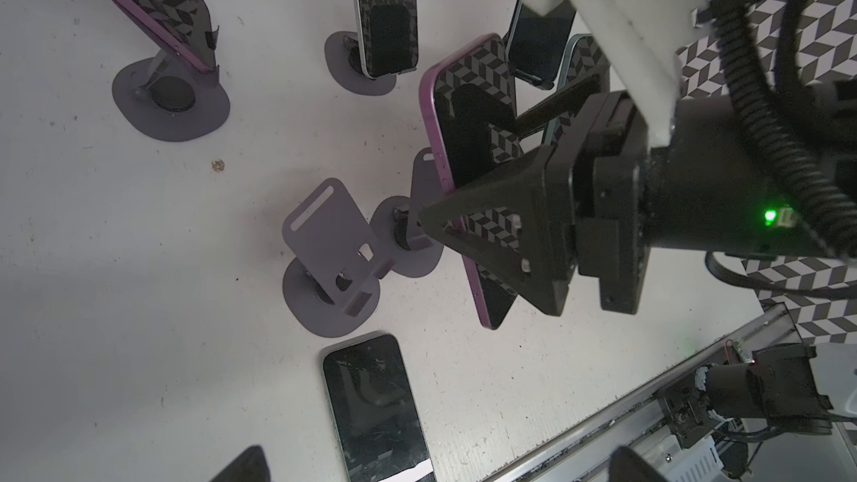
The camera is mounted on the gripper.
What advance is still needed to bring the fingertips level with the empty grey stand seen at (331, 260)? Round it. 17 centimetres
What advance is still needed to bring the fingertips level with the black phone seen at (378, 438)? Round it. 15 centimetres
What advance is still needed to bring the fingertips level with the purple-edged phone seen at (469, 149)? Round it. 12 centimetres
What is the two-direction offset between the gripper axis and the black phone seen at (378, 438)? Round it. left 4 centimetres and down 19 centimetres
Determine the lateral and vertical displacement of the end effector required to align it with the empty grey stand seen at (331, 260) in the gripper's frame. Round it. left 7 centimetres and down 4 centimetres
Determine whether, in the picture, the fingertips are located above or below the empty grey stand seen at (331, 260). below
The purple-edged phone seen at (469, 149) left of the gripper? no
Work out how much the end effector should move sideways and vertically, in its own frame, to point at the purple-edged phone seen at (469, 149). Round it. right 2 centimetres and up 5 centimetres
